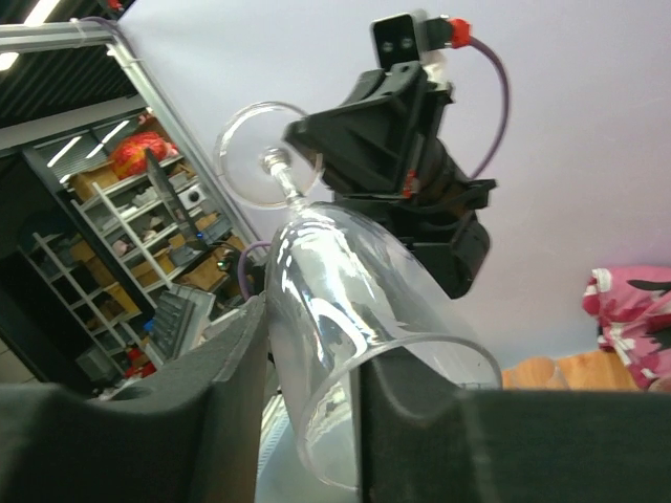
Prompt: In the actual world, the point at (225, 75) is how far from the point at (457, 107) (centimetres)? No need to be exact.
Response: 42 cm

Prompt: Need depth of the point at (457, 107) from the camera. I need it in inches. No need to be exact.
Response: 28 in

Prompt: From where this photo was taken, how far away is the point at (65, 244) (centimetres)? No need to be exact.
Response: 428 cm

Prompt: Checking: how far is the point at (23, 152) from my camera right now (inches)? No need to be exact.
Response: 160 in

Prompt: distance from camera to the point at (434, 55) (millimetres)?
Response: 353 mm

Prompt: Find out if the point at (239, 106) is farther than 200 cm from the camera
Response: No

